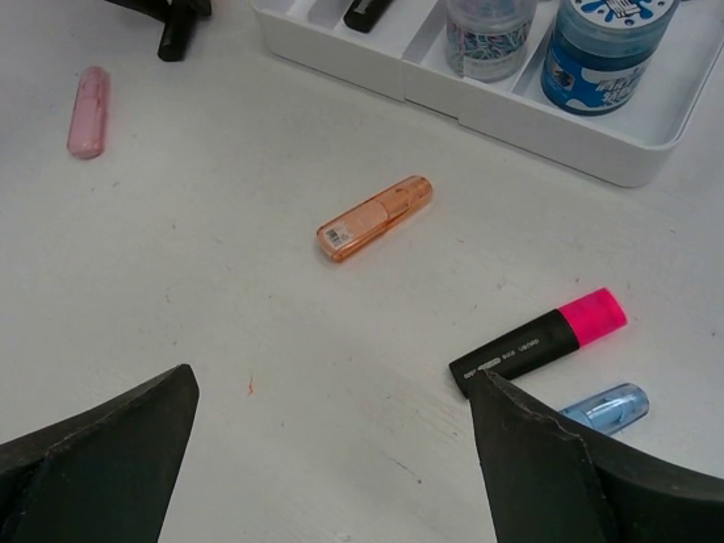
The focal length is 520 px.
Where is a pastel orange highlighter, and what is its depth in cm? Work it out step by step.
Pixel: (355, 229)
Endpoints: (322, 249), (430, 184)
Apparent size = √((430 − 322)² + (249 − 184)²) = 126 px
Real size ≈ 8.6 cm
Distance from the camera = focal length × real size ÷ apparent size = 520 × 8.6 ÷ 126 = 35.5 cm
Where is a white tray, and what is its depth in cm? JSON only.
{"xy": [620, 147], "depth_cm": 30.6}
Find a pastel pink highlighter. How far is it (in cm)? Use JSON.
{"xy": [86, 138], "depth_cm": 39.8}
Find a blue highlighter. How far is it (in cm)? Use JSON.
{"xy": [620, 406], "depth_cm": 28.5}
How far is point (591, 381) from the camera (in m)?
0.30
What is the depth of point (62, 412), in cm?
34.5
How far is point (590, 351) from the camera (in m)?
0.31
